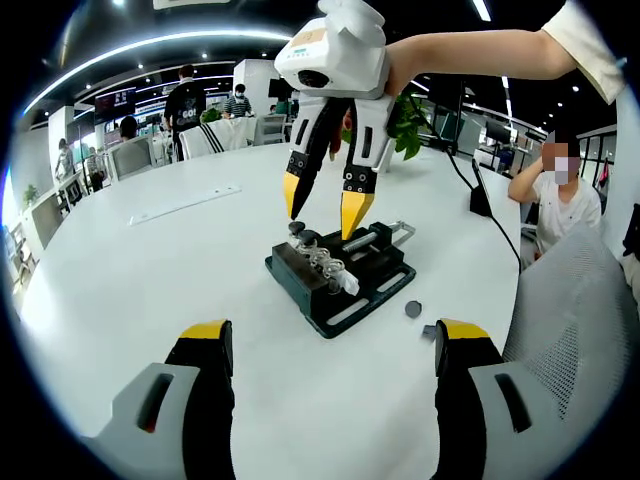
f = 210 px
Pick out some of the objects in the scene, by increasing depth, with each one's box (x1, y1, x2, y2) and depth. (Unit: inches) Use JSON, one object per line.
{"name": "small gray block", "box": [422, 325, 436, 340], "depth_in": 6.9}
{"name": "small gray block", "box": [405, 301, 422, 319], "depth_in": 7.9}
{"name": "white ruler", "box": [129, 185, 242, 226], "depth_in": 18.3}
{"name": "computer monitor", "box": [428, 74, 464, 112], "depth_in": 48.7}
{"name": "green potted plant", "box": [200, 108, 222, 123], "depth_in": 89.6}
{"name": "gray mesh chair", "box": [254, 114, 286, 146], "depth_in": 104.1}
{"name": "computer monitor", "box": [268, 79, 293, 101], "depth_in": 117.3}

